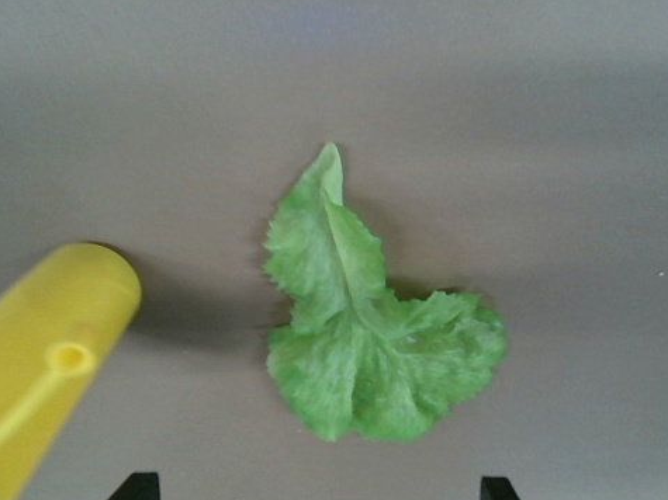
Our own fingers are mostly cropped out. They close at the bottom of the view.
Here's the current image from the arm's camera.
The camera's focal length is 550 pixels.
Relative to the gripper's fingertips, the leaf at (364, 361) is positioned 1.4 centimeters to the right, 0.8 centimeters up and 12.5 centimeters forward.
